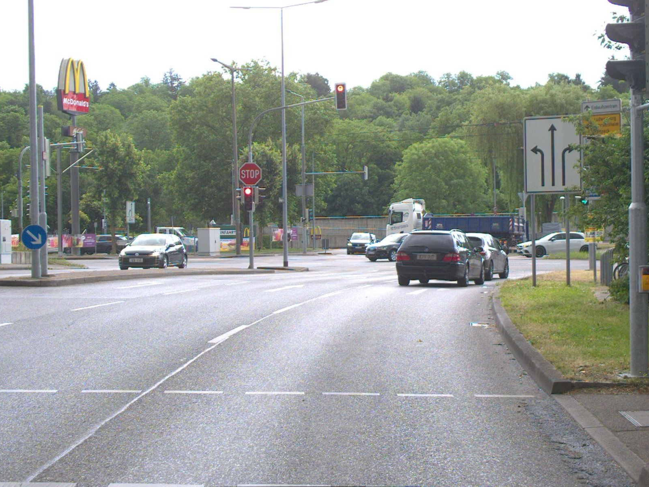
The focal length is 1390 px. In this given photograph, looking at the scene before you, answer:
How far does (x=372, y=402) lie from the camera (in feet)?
37.9

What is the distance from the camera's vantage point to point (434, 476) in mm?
8275

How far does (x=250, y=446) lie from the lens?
922cm

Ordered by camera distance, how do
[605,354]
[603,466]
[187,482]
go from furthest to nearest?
1. [605,354]
2. [603,466]
3. [187,482]

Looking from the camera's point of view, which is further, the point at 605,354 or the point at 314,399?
the point at 605,354

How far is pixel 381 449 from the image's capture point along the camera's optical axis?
30.1 ft

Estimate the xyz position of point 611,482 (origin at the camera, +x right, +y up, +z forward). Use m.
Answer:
(1.69, -1.40, 8.21)

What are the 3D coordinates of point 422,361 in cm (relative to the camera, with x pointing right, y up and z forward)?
(105, -126, 1504)

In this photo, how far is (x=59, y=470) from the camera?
330 inches

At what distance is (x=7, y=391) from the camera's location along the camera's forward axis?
12.0m

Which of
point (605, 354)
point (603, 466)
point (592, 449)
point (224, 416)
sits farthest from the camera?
point (605, 354)

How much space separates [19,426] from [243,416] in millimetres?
1712

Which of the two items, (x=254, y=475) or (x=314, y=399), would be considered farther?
(x=314, y=399)

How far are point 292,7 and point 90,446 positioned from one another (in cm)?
5175

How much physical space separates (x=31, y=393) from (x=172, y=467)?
3625 mm

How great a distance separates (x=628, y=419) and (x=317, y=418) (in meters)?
2.32

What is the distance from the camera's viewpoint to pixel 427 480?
26.8 ft

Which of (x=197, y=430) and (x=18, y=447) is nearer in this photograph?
(x=18, y=447)

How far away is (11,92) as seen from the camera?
5966 cm

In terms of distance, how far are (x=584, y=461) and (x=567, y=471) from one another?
0.31m

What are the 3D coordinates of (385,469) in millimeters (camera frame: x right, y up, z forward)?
(373, -1363, 8450)

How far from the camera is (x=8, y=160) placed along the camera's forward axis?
187 ft

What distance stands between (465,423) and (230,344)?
21.4 ft
